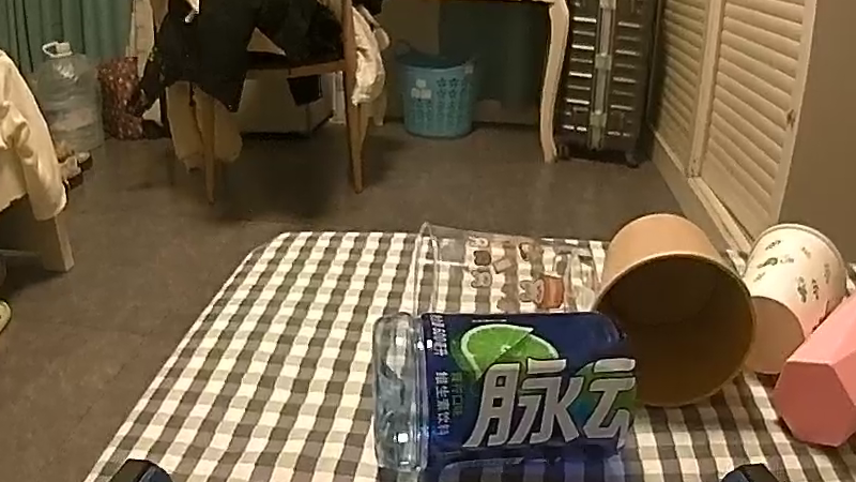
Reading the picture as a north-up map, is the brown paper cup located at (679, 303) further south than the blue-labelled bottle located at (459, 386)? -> no
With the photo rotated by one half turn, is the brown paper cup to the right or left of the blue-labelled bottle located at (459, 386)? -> left
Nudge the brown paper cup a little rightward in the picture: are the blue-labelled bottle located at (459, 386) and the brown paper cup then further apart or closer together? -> further apart
